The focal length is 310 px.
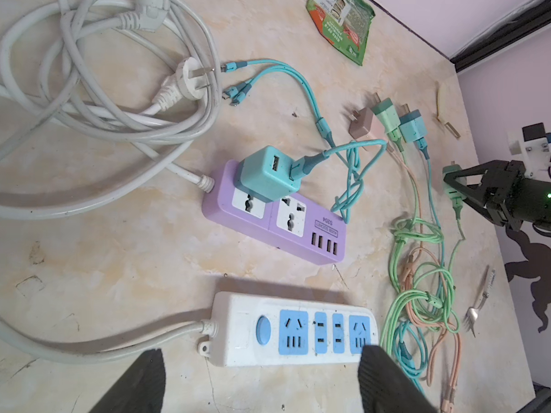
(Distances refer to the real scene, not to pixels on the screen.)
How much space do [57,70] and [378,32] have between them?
548mm

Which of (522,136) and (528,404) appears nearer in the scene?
(522,136)

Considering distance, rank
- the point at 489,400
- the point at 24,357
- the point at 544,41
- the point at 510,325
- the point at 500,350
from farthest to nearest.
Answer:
the point at 544,41, the point at 510,325, the point at 500,350, the point at 489,400, the point at 24,357

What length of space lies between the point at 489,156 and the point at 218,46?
2.443 ft

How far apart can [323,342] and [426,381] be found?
8.90 inches

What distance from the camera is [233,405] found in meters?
0.262

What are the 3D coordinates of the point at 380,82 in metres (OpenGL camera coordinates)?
(0.183, 0.205, -0.537)

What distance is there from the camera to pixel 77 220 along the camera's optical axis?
0.216m

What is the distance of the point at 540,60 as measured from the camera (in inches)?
28.16

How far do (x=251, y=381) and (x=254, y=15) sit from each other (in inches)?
15.14

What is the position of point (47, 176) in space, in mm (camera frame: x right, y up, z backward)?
(-163, 20, -209)

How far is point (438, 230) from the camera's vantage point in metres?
0.532

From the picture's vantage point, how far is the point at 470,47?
81.1cm

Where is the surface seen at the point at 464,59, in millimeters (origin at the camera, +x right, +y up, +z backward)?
(500, 367, -822)

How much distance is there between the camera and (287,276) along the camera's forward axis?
32.4cm

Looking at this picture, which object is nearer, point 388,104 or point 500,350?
point 388,104

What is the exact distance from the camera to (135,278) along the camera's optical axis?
23.3 centimetres

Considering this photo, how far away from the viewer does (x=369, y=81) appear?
515 millimetres

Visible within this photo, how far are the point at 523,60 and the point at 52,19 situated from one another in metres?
0.937

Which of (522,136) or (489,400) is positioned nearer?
(522,136)

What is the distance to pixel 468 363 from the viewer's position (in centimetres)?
51.0

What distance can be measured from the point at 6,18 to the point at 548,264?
94.7 centimetres

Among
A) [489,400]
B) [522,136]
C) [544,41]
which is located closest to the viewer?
[522,136]
